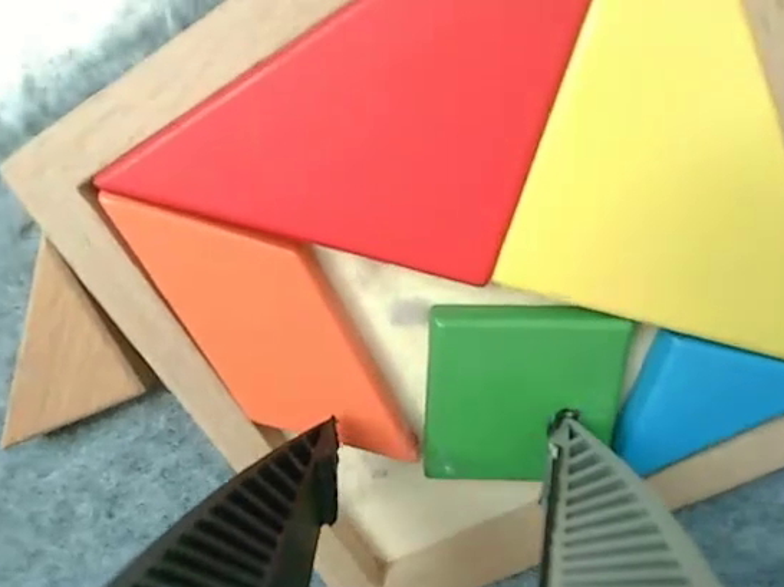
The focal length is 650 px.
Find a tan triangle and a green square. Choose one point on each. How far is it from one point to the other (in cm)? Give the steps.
Tan triangle: pixel (76, 366), depth ≈ 11.7 cm
Green square: pixel (507, 365), depth ≈ 11.5 cm
Difference across the image ≈ 7.7 cm
Depth difference = 11.7 - 11.5 = 0.2 cm
Total distance = √(difference across the image² + depth difference²) = √(7.7² + 0.2²) = 7.7 cm
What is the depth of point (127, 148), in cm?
10.1
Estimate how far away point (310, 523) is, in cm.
11.0
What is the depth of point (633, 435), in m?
0.120
